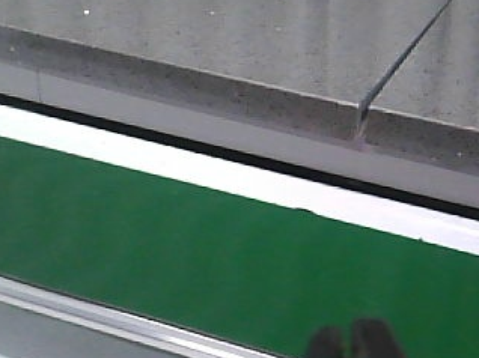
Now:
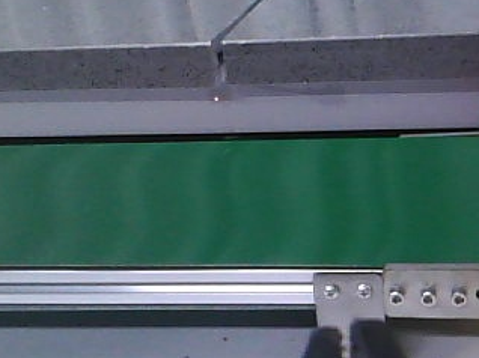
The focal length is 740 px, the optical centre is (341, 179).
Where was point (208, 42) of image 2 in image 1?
[357, 104]
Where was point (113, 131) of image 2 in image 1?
[252, 151]
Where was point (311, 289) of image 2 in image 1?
out of view
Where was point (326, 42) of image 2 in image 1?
[463, 131]
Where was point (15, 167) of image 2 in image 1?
[183, 209]
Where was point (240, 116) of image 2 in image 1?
[367, 168]
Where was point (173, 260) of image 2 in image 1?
hidden
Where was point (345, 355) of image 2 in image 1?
on the gripper
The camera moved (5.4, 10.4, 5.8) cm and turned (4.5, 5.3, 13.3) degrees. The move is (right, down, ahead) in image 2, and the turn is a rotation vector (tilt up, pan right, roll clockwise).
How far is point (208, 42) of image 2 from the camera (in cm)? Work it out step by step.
In image 1: (357, 104)
Lens distortion: small
With the camera's turn undone = (357, 104) rotated by (-4.5, -5.3, -13.3) degrees = (278, 168)
Shift in y = 168 − 42 = 126 px
Pixels from centre = 168 − 179 = -11 px
Depth = (focal length × move down − pixels from centre × move ahead) / shift = (740 × 10.4 − (-11) × 5.8) / 126 = (7696 − (-63.8)) / 126 = 7759.8 / 126 = 61.6 cm
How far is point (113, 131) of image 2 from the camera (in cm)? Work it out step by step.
In image 1: (252, 151)
Lens distortion: small
With the camera's turn undone = (252, 151) rotated by (-4.5, -5.3, -13.3) degrees = (185, 238)
Shift in y = 238 − 131 = 107 px
Pixels from centre = 238 − 179 = 59 px
Depth = (focal length × move down − pixels from centre × move ahead) / shift = (740 × 10.4 − 59 × 5.8) / 107 = (7696 − 342.2) / 107 = 7353.8 / 107 = 68.7 cm
